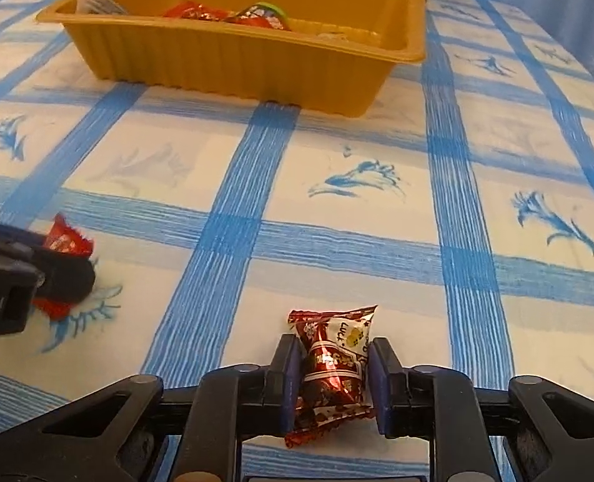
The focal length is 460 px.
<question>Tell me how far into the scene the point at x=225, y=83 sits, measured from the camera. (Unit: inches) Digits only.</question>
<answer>12.1</answer>
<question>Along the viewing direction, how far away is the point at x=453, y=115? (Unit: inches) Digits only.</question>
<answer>12.9</answer>
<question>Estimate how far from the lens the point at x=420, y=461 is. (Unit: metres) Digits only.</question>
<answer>0.145</answer>
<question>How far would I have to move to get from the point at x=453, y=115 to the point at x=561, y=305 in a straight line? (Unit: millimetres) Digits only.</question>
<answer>180</answer>
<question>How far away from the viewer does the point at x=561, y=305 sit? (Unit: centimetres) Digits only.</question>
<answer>20.1</answer>
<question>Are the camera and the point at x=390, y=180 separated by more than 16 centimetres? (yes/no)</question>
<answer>yes</answer>
